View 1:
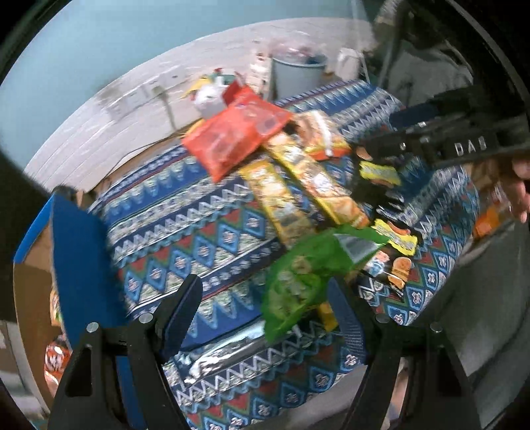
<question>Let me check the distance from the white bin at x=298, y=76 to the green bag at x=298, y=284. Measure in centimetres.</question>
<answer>77.5 cm</answer>
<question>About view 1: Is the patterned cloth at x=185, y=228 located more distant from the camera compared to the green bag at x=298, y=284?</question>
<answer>yes</answer>
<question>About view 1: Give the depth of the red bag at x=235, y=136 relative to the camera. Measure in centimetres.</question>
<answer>25.8 cm</answer>
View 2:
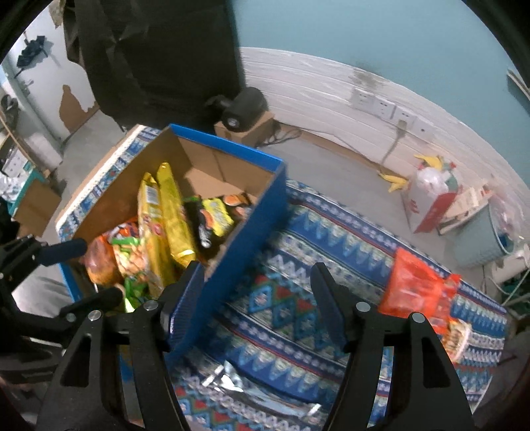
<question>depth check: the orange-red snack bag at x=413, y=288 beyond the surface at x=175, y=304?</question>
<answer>yes</answer>
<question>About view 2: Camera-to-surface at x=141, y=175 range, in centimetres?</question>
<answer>30.0 cm</answer>
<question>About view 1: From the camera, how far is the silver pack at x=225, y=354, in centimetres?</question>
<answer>16.5 cm</answer>
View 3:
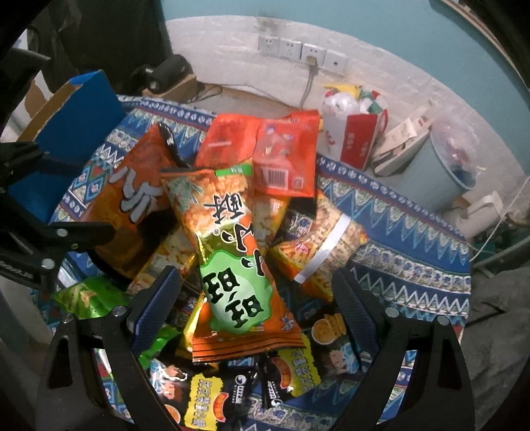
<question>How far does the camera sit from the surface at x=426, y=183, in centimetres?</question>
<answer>47.6 cm</answer>
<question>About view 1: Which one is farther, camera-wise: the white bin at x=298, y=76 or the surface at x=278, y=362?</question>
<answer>the white bin at x=298, y=76</answer>
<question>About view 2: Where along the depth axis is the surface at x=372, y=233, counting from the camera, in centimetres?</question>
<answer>27.2 cm</answer>
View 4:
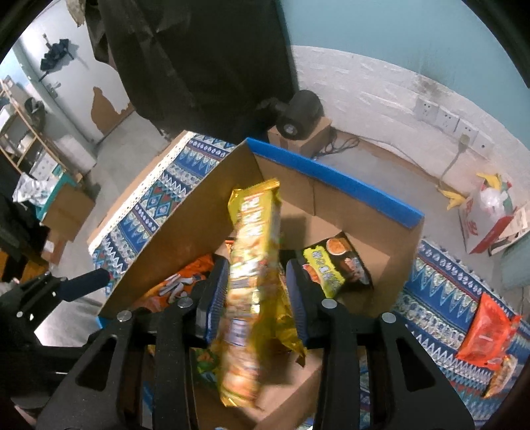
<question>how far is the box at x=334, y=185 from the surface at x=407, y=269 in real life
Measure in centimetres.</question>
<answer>11.1 cm</answer>
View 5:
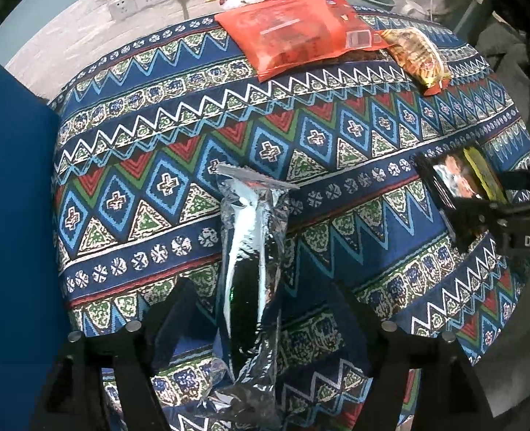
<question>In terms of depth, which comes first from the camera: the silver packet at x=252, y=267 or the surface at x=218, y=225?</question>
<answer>the silver packet at x=252, y=267</answer>
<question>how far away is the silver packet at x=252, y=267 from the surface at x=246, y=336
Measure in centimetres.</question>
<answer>3.2 cm</answer>
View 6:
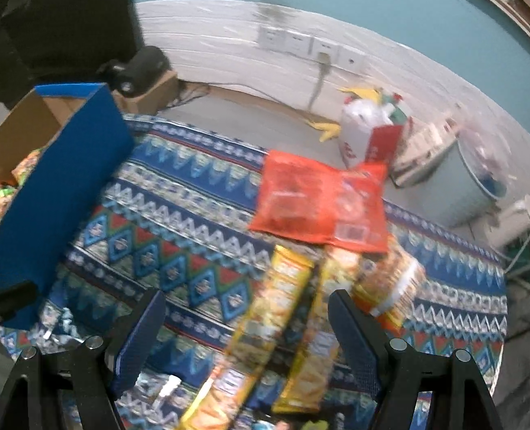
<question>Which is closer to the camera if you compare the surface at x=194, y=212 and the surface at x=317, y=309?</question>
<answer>the surface at x=317, y=309</answer>
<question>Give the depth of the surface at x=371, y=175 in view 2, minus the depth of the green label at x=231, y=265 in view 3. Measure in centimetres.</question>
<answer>64.6 cm</answer>
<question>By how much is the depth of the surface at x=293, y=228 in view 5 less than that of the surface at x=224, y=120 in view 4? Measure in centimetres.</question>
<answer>48.3 cm</answer>
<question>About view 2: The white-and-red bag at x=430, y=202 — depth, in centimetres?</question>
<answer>46.9 cm</answer>
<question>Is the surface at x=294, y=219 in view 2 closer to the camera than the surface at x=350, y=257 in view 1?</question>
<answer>no</answer>
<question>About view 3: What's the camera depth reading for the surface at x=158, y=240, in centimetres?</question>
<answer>18.5 cm</answer>
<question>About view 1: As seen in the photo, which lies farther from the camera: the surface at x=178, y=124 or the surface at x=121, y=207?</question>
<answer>the surface at x=178, y=124</answer>
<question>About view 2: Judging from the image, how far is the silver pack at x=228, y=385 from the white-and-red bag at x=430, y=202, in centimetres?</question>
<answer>69.2 cm</answer>
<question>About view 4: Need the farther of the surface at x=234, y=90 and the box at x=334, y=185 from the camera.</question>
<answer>the surface at x=234, y=90</answer>
